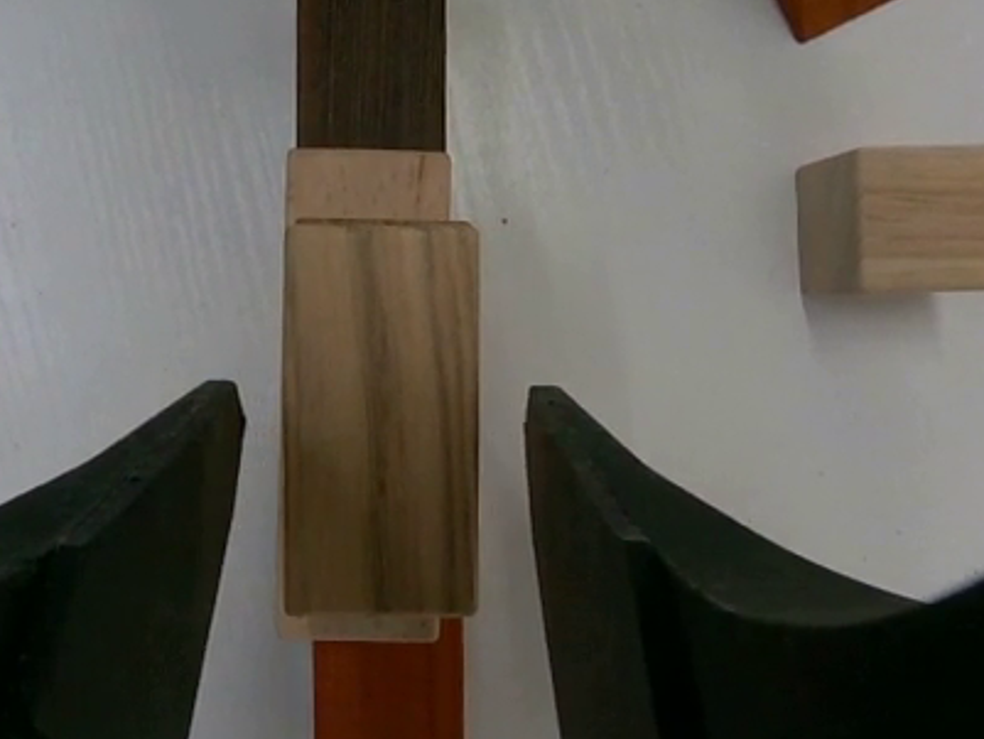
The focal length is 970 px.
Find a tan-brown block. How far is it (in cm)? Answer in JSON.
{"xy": [894, 217], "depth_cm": 19.2}
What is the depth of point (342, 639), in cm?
17.4
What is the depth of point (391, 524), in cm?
14.4
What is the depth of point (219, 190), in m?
0.218
